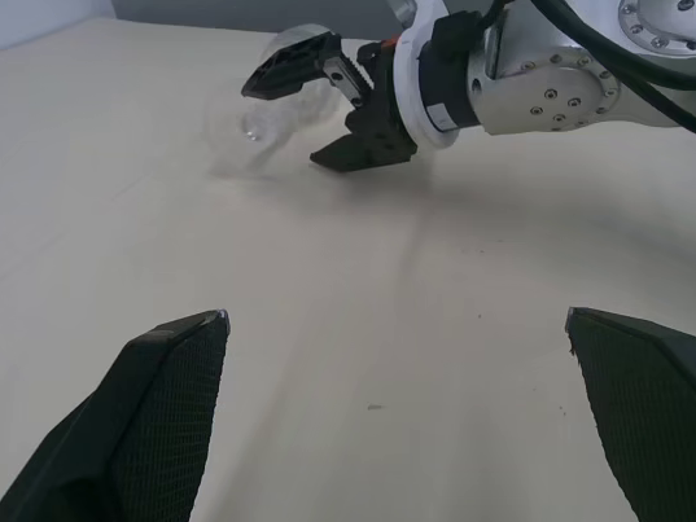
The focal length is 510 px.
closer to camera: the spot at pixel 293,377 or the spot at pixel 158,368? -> the spot at pixel 158,368
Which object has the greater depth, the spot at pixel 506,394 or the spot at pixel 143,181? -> the spot at pixel 143,181
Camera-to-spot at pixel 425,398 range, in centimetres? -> 22.6 centimeters
